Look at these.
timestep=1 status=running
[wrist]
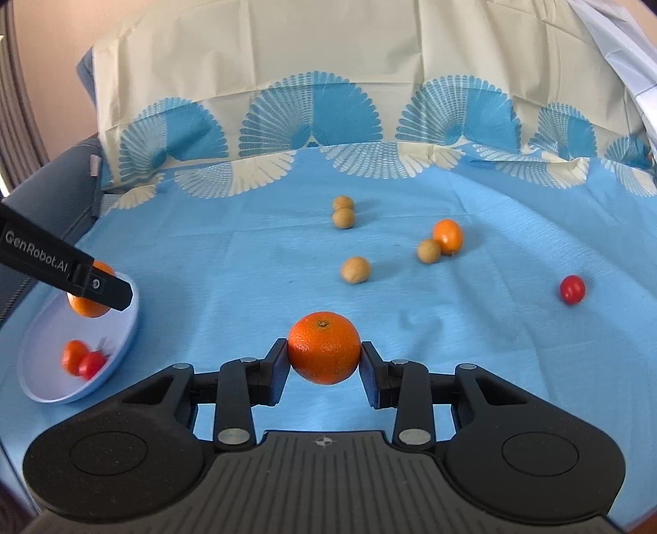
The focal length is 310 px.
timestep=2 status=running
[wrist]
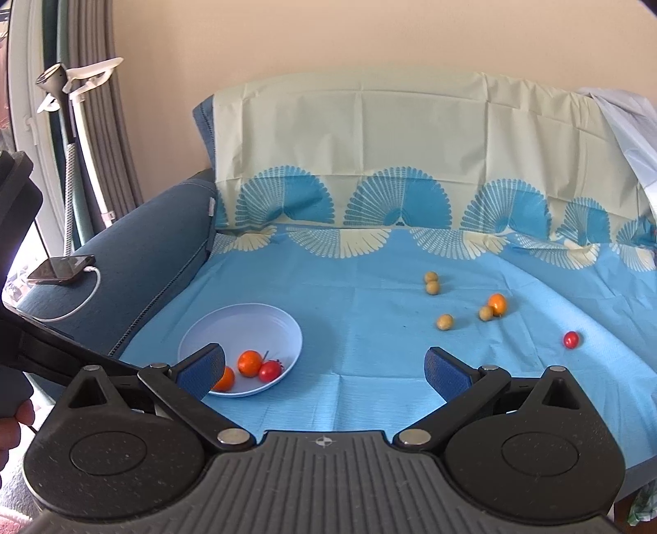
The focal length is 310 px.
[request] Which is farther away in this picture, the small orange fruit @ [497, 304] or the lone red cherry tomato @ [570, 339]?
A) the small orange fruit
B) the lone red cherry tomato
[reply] A
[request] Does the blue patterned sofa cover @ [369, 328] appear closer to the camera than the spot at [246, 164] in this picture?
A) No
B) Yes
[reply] B
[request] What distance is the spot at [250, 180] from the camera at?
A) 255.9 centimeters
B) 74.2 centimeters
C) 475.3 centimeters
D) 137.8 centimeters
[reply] B
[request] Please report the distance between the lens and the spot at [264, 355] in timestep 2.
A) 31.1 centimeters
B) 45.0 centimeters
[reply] B
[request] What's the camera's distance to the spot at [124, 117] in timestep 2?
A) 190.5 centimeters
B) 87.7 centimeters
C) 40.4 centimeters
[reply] B
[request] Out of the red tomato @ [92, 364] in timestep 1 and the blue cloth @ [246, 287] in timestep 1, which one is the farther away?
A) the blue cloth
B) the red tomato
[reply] A
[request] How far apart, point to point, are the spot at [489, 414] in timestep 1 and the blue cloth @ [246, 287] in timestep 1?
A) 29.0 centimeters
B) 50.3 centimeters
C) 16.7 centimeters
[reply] A
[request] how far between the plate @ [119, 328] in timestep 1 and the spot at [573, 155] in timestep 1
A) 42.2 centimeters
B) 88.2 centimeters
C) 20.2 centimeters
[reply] B
